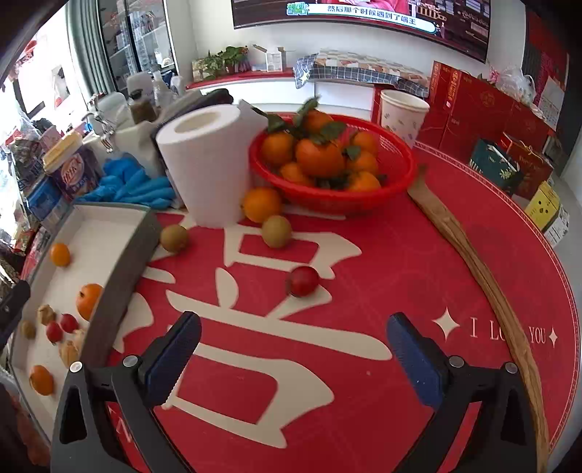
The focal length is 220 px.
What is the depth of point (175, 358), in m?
0.07
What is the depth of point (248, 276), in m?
0.18
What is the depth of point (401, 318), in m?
0.09
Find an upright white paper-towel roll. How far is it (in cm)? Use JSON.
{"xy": [204, 160], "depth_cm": 15.4}
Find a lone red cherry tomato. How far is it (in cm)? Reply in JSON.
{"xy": [303, 280], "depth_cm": 15.5}
